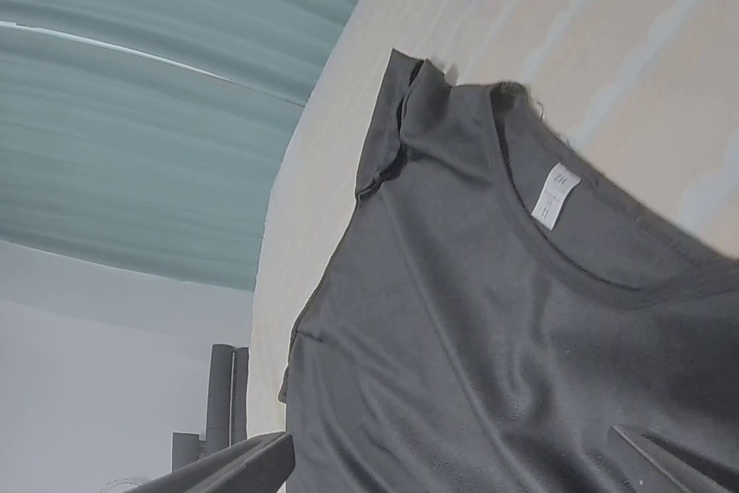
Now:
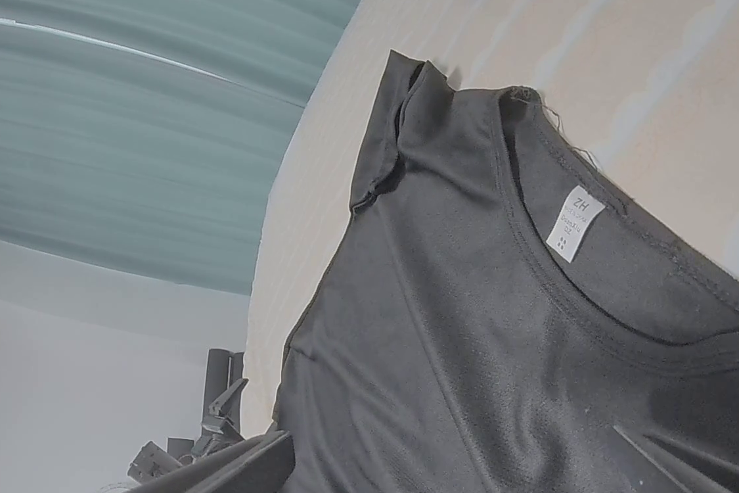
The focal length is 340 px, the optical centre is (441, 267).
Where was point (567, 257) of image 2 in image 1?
[549, 225]
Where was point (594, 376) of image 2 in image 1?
[573, 321]
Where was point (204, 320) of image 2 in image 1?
[208, 316]
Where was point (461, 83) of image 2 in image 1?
[457, 79]
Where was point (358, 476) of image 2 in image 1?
[366, 442]
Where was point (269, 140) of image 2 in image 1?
[270, 137]
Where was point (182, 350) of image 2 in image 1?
[186, 346]
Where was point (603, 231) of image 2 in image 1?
[578, 200]
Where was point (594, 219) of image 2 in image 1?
[571, 191]
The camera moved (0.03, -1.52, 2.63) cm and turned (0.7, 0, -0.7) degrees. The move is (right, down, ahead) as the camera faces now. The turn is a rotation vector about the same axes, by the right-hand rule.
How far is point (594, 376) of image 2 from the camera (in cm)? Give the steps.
In image 1: (573, 321)
Lens distortion: too large to triangulate
Depth: about 12.4 cm
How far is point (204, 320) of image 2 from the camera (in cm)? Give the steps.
In image 1: (208, 316)
Lens distortion: too large to triangulate
Depth: about 213.4 cm
